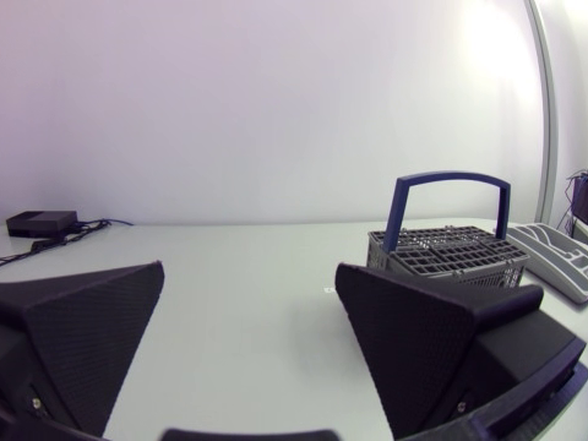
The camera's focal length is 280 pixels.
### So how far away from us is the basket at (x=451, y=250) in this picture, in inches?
Roughly 12.8 inches.

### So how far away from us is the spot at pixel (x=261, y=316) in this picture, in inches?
Roughly 15.1 inches.

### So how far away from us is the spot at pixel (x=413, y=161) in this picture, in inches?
Roughly 33.3 inches.

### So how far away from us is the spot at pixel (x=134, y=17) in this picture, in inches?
Roughly 21.9 inches.

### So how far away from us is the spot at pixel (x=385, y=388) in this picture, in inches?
Roughly 2.8 inches.

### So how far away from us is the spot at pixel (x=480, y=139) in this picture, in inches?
Roughly 34.6 inches.

